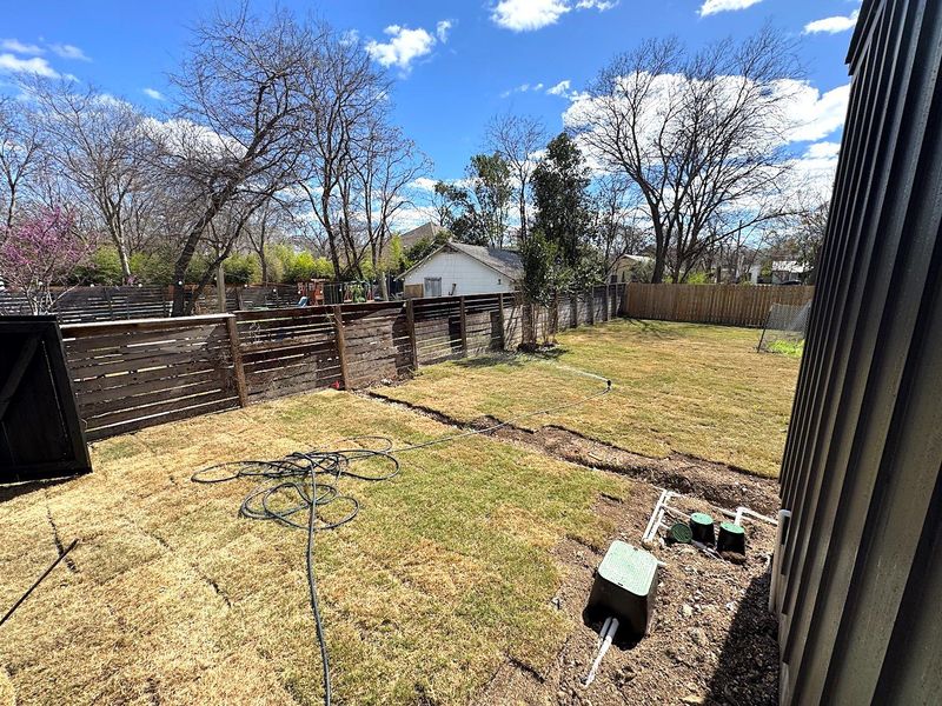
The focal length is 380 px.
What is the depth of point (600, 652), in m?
1.890
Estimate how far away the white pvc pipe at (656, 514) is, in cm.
284.9
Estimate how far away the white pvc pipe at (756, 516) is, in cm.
299.2
